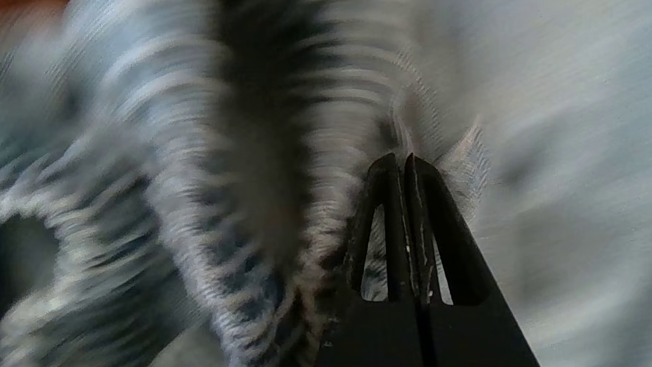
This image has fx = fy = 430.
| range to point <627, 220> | 12.8 cm |
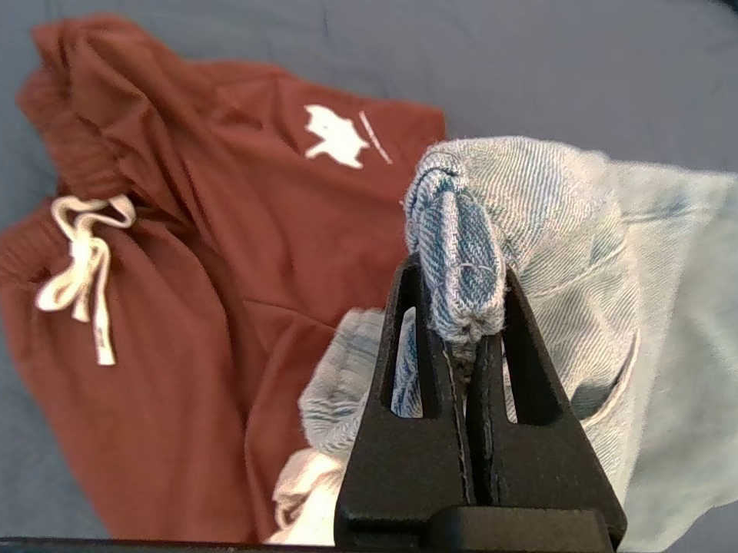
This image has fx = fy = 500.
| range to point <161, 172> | 38.5 cm |
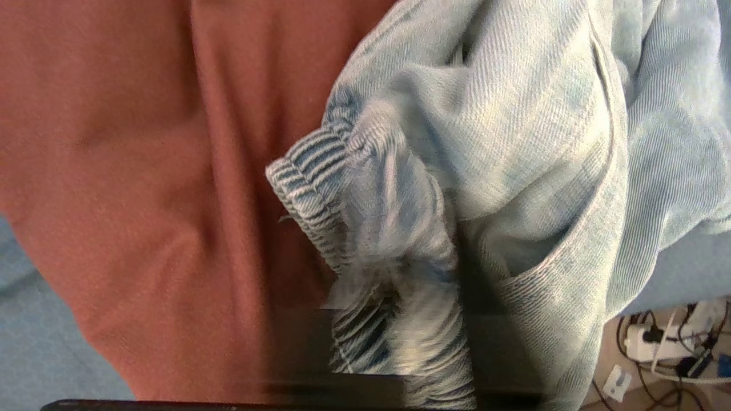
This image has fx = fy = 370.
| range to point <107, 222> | 15.4 cm |
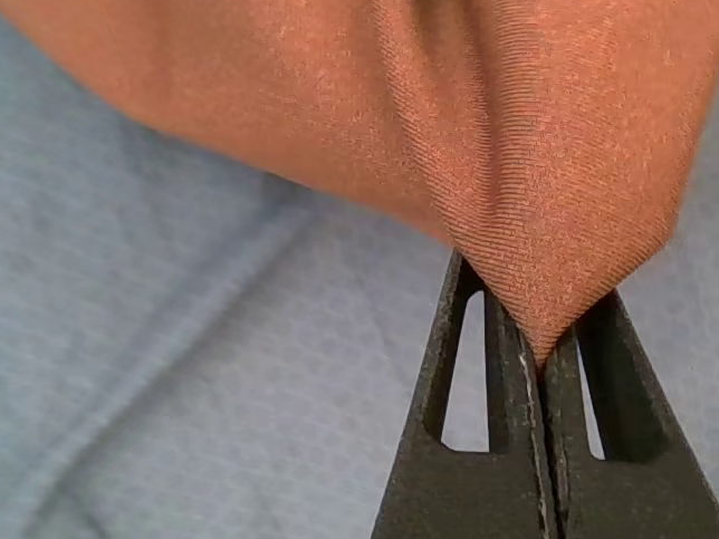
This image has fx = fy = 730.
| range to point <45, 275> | 24.7 cm |
